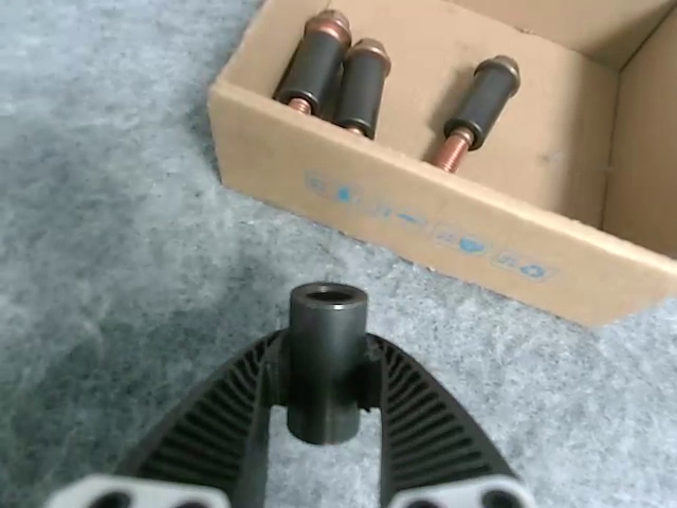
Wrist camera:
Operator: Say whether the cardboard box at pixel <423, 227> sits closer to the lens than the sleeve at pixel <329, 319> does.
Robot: no
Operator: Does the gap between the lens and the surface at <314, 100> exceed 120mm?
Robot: yes
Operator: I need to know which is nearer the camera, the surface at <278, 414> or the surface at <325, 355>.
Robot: That's the surface at <325, 355>.
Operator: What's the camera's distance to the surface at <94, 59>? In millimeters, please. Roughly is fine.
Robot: Estimated at 193mm.
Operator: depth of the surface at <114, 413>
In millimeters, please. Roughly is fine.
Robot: 142mm.
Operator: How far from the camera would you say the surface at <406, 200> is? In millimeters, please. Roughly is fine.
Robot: That's 146mm.
